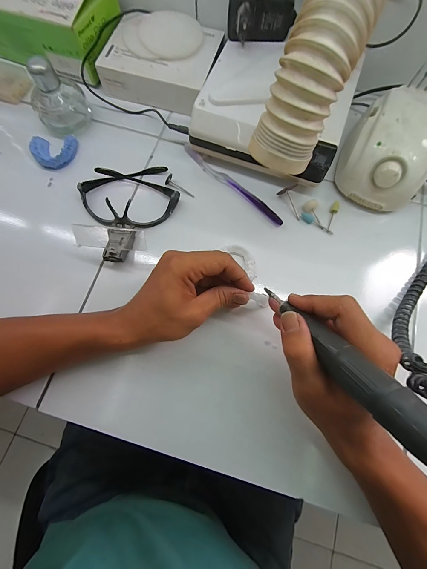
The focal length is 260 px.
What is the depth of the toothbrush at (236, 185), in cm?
36.7
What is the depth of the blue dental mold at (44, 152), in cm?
37.5
